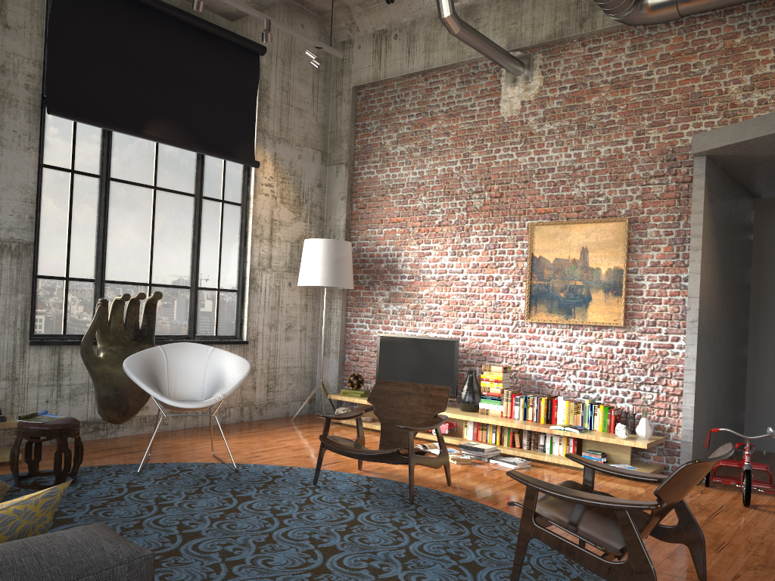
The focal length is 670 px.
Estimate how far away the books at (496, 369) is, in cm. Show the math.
Edges: (481, 368), (511, 369)
Actual size ≈ 31.6 cm
Apparent size = √((511 - 481)² + (369 - 368)²) = 30 px
Distance = focal length · actual size / apparent size = 670 · 31.6 / 30 = 705.7 cm
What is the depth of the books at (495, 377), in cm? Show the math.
Edges: (481, 377), (510, 377)
Actual size ≈ 31.3 cm
Apparent size = 510 - 481 = 29 px
Distance = focal length · actual size / apparent size = 670 · 31.3 / 29 = 723.1 cm
